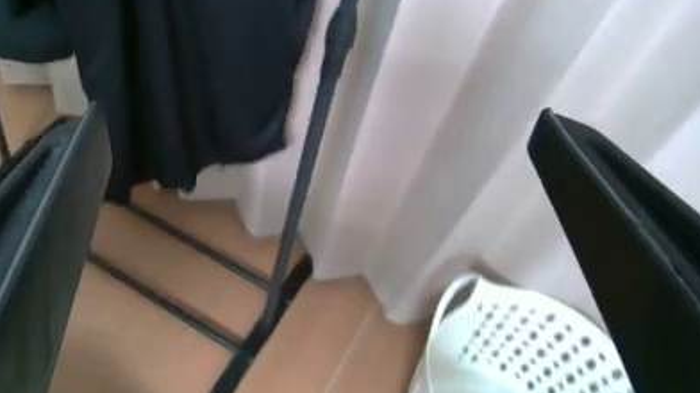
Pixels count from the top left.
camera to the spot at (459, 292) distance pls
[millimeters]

Approximately 1101 mm

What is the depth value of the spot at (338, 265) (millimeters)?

Approximately 1326 mm

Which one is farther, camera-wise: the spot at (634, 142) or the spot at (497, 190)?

The spot at (497, 190)

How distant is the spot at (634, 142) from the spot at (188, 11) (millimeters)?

Approximately 614 mm

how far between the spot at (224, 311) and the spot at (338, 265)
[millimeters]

Approximately 276 mm

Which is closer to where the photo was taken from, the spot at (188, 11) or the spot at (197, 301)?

The spot at (188, 11)

